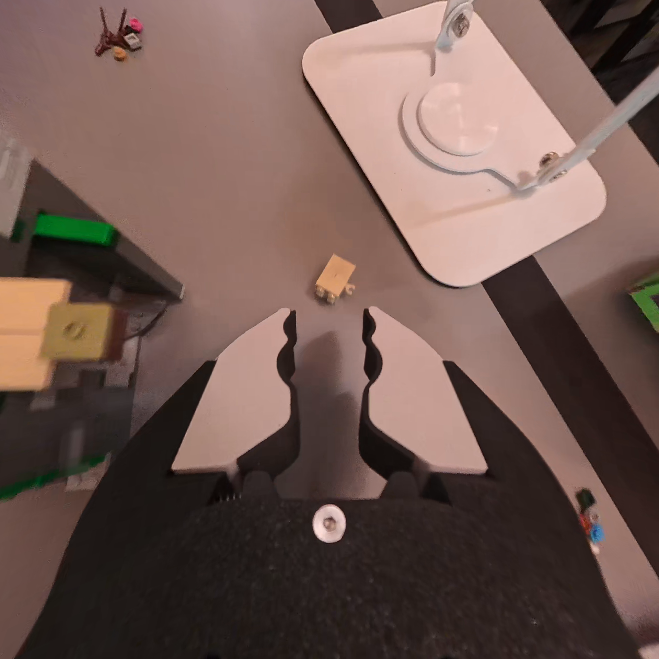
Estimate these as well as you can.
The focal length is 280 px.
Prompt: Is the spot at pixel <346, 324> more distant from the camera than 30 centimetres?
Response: no

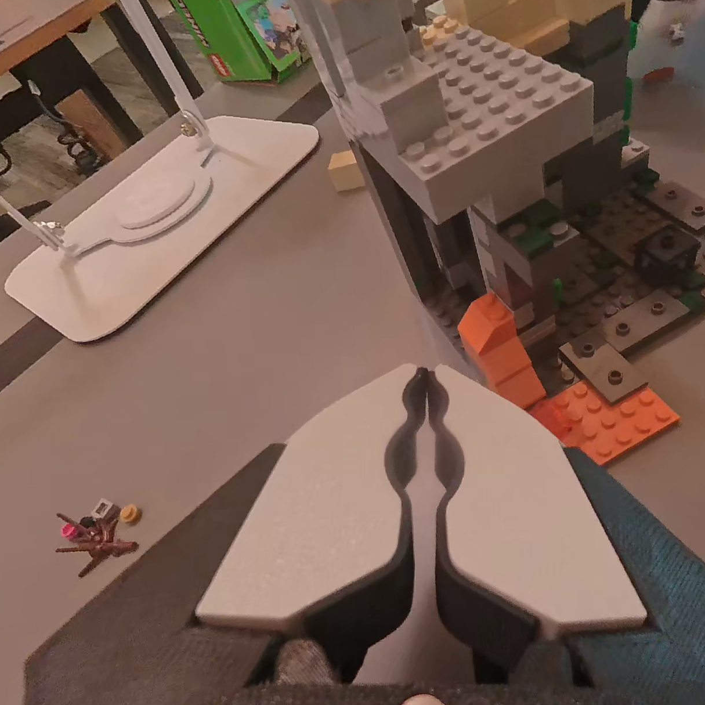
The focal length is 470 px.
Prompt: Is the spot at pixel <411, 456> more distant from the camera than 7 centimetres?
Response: yes

